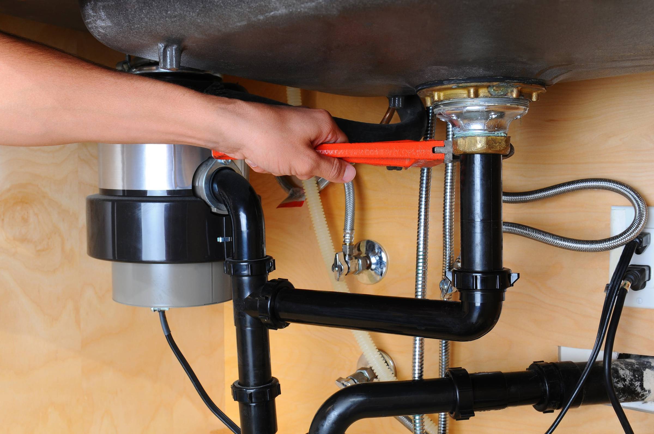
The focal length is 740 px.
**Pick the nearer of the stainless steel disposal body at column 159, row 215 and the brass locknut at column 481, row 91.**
the brass locknut

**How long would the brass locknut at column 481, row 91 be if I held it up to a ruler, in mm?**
108 mm

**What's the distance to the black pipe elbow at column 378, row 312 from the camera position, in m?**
0.669 m

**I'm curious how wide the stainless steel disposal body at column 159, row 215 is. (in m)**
0.152 m

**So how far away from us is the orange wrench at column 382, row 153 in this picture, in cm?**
66.2 cm

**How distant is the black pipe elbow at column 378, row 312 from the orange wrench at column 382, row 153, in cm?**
14.3 cm

